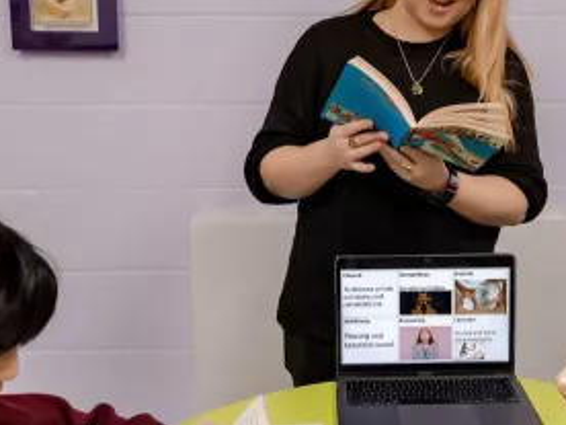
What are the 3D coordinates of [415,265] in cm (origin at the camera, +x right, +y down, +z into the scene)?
(24, 10, 188)

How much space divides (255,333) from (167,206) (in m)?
0.41

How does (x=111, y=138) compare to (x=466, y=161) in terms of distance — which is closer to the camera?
(x=466, y=161)

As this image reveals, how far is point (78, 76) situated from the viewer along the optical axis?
2679mm

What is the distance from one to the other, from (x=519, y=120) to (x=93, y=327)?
1359 mm

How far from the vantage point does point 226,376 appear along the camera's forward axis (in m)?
2.70

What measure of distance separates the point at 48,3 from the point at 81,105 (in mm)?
258

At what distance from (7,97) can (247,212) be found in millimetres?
658

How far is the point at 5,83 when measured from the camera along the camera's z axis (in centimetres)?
269

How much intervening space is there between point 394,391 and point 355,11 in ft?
2.52

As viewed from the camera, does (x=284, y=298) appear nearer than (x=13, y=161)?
Yes

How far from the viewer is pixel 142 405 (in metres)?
2.91

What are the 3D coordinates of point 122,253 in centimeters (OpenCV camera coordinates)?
(-42, 11, 279)

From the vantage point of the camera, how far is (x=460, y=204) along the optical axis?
197 centimetres

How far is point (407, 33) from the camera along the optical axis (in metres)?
2.05

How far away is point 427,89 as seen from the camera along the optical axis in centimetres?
201

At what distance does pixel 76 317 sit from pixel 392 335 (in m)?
1.21

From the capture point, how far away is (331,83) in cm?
204

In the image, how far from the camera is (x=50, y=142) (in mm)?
2720

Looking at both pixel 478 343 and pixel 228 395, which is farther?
pixel 228 395

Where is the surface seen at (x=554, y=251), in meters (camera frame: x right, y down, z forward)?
(0.69, 0.10, 2.63)
